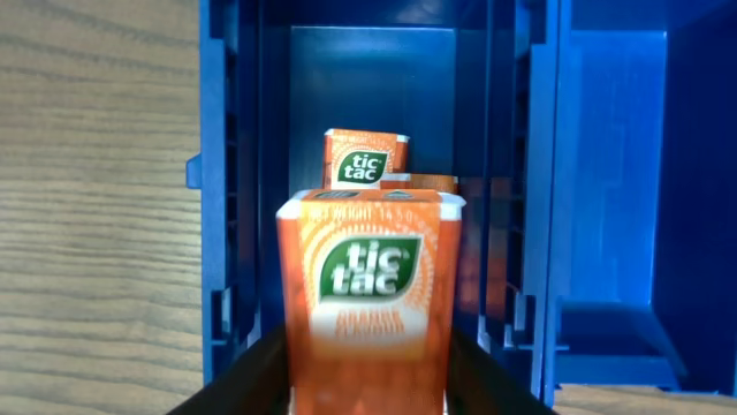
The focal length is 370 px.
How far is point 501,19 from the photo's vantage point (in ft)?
0.407

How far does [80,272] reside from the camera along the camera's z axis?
0.191 metres

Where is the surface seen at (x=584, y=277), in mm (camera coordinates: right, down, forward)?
(111, 34, 184)

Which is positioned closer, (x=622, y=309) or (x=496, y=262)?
(x=496, y=262)

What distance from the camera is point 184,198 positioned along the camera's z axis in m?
0.188

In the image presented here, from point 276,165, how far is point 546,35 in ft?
0.353

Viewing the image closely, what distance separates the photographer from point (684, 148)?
0.550 ft

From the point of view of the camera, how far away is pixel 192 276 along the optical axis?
190 millimetres

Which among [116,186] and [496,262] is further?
[116,186]

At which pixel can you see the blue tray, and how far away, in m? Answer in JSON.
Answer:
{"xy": [230, 173], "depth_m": 0.110}

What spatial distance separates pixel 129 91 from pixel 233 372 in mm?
172

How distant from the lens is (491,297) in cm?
12.7

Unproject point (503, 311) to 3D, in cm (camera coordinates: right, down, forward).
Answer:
(4.4, 3.1, 11.3)

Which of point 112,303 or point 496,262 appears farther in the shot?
point 112,303

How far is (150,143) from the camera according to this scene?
0.187 metres

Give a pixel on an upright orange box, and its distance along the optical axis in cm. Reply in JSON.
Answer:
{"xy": [371, 277], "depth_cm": 7.8}

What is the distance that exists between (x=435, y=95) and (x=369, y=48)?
0.128 feet

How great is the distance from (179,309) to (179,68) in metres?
0.122

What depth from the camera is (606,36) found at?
17.5 cm
